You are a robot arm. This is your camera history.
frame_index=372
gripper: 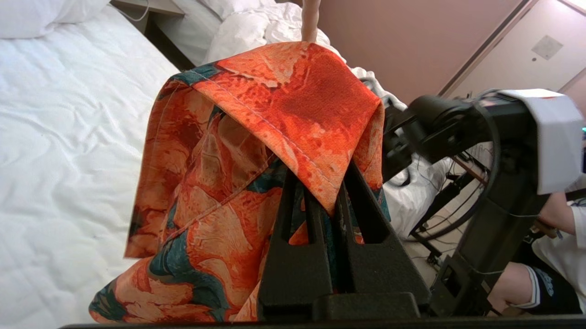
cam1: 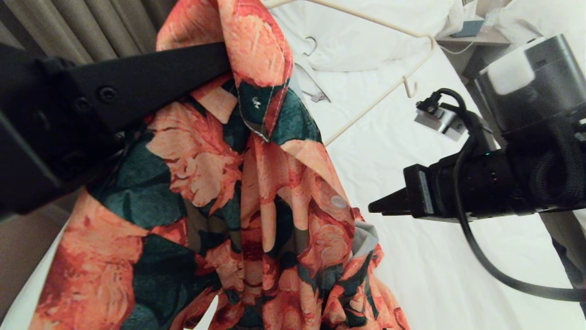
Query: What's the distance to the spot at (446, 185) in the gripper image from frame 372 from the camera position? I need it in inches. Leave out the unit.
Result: 59.8
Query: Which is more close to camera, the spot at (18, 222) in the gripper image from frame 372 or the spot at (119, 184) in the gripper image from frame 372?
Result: spot at (18, 222) in the gripper image from frame 372
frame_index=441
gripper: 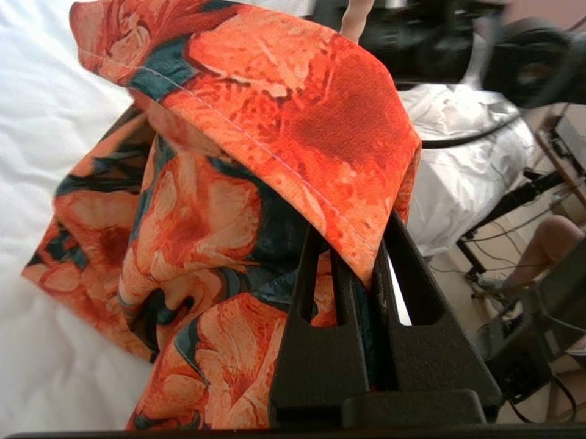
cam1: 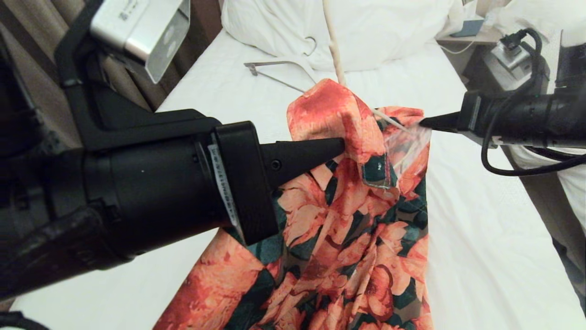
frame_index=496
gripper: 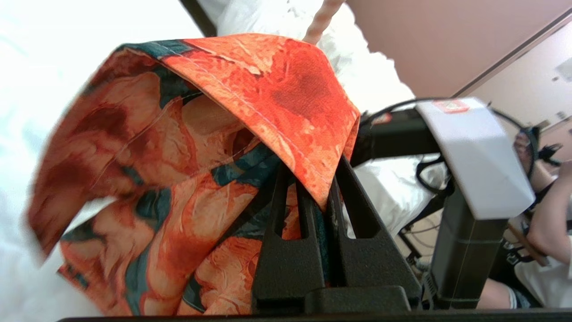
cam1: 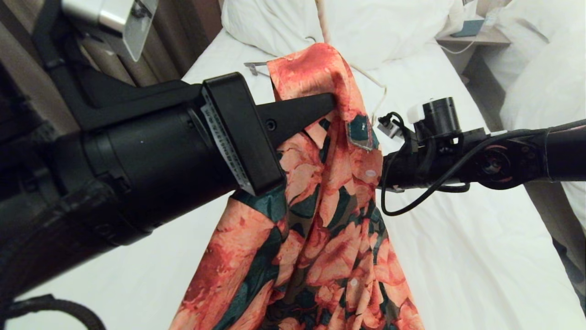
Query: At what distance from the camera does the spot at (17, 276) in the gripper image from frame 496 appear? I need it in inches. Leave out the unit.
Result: 12.8
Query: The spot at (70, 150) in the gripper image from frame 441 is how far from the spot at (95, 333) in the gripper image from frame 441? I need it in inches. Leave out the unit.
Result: 8.7
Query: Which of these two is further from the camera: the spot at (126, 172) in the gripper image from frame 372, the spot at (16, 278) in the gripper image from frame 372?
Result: spot at (126, 172) in the gripper image from frame 372
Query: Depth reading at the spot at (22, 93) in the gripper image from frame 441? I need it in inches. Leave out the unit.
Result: 18.8
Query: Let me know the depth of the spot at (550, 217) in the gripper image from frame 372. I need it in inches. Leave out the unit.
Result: 42.4
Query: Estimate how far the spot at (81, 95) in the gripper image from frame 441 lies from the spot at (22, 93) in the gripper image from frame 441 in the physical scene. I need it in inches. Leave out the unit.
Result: 2.5
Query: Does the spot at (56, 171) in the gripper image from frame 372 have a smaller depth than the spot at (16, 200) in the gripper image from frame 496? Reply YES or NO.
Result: NO
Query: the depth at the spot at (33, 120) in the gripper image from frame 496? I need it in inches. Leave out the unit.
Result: 16.9
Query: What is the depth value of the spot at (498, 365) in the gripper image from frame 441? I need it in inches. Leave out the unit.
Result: 18.4
